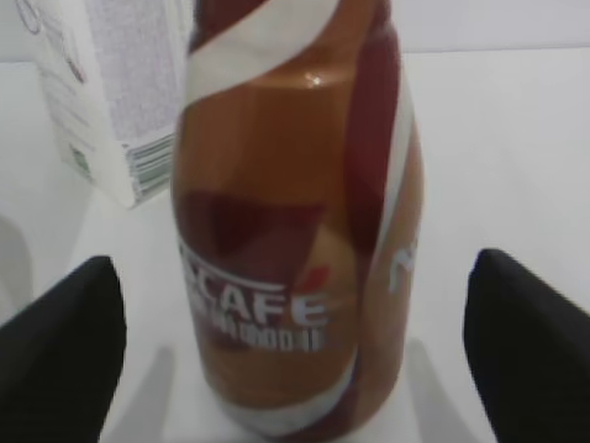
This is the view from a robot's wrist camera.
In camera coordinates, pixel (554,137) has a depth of 0.244 m.
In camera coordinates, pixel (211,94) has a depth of 0.100 m.
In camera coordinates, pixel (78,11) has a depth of 0.185 m.
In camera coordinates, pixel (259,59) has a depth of 0.092 m.
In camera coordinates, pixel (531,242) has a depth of 0.196 m.
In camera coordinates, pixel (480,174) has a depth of 0.225 m.
